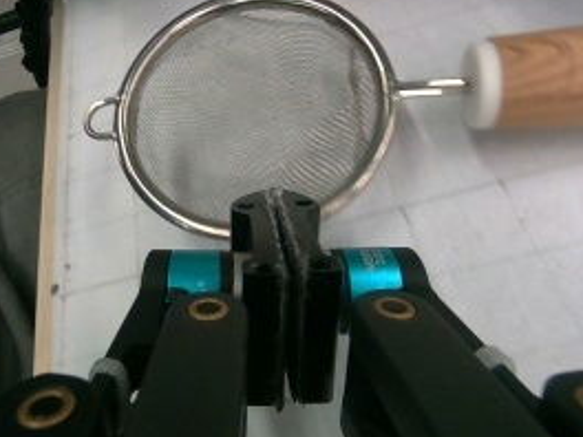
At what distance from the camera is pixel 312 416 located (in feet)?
0.347

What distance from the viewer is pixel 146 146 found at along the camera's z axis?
137 mm

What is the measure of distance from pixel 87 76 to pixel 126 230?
0.238 feet

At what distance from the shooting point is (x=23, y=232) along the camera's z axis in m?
0.249

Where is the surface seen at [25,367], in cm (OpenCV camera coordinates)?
(-12.7, 7.2, 21.4)

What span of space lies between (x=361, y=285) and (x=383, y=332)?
0.017 metres

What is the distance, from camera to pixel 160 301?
0.081m

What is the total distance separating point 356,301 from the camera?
0.074m

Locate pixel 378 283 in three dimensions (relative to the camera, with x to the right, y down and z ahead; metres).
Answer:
(0.014, 0.011, 0.084)

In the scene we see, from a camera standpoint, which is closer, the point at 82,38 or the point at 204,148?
the point at 204,148

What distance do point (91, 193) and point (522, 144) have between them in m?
0.122

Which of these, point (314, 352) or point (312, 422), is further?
point (312, 422)

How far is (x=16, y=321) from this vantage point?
0.224 m

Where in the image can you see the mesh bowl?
(257, 91)

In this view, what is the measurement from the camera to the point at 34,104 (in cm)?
27.9

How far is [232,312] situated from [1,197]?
0.801ft

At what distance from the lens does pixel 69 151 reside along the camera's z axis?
155 millimetres

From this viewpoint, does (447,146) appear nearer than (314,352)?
No
